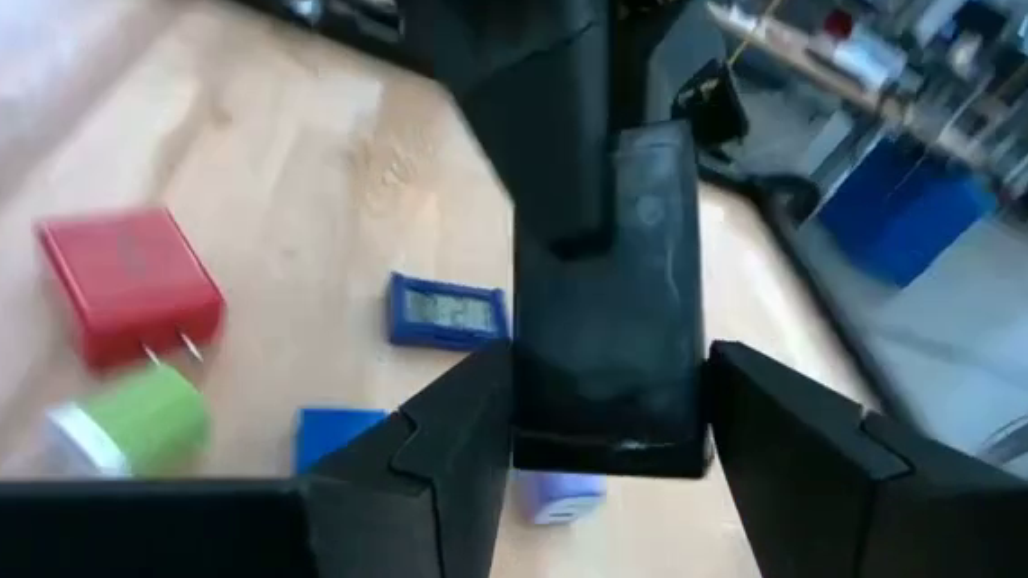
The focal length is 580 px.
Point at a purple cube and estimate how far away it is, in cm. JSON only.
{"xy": [562, 497], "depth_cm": 23.0}
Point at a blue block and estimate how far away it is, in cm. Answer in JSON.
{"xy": [330, 427], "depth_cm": 21.8}
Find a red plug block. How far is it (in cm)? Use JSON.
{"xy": [143, 294], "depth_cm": 21.0}
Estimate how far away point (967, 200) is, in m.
2.77
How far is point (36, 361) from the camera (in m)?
0.20
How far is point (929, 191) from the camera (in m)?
2.73
